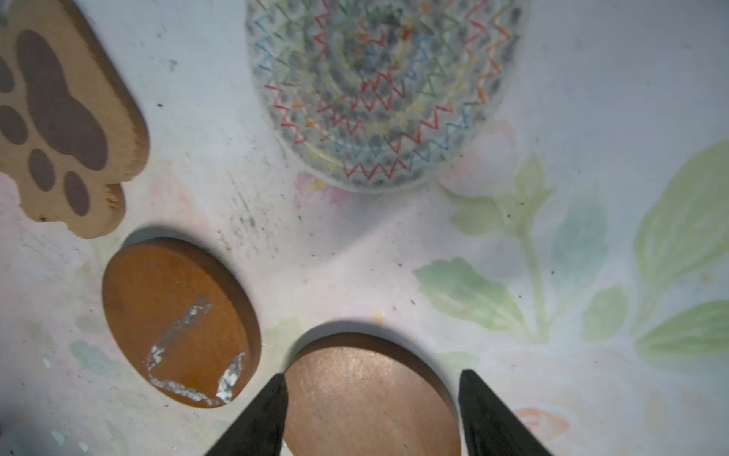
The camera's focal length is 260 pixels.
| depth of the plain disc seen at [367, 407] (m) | 0.14 |
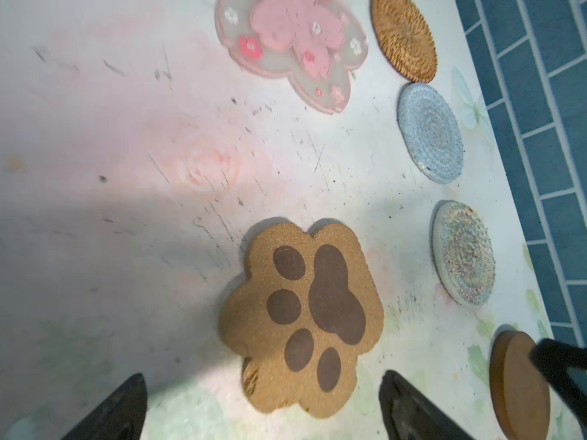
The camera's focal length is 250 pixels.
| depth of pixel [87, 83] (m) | 0.11 |
